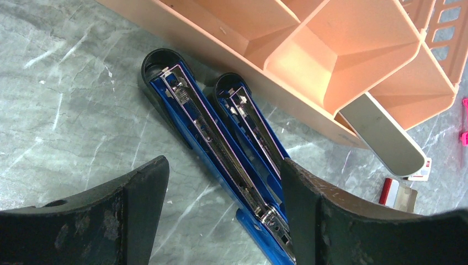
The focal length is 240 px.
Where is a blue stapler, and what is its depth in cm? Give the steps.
Pixel: (221, 125)
Edges: (208, 168), (267, 124)
Size in the image = sqrt((267 - 208)^2 + (168 - 124)^2) = 74 px
Real size: about 5.3 cm
Distance = focal length * real size / size in the image = 240 * 5.3 / 74 = 17.2 cm
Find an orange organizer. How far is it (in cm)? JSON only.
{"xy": [317, 52], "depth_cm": 19.5}
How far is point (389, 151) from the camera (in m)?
0.197
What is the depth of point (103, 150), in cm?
14.5
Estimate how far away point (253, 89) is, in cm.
18.9
